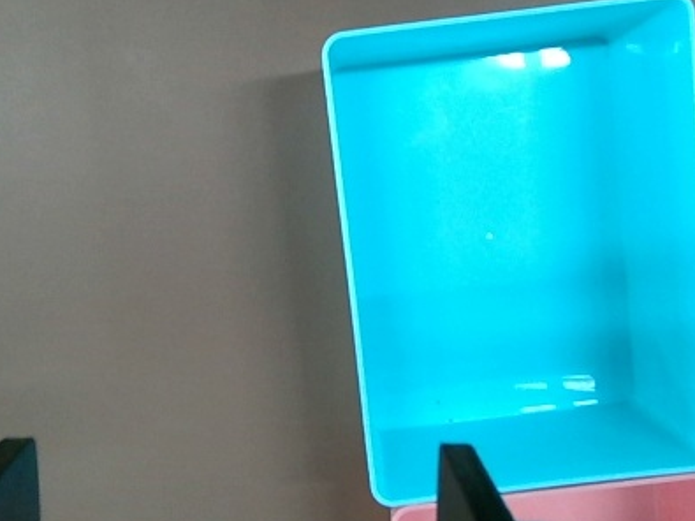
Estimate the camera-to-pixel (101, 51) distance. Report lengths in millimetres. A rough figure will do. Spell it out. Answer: five hundred eleven millimetres
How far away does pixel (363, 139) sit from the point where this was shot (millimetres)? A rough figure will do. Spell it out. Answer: five hundred thirty-one millimetres
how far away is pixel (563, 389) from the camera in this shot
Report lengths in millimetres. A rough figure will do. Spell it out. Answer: five hundred sixty-nine millimetres
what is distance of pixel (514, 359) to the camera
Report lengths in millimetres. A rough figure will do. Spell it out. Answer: five hundred sixty-five millimetres
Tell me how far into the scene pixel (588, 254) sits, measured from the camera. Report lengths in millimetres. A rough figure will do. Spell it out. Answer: five hundred fifty-seven millimetres
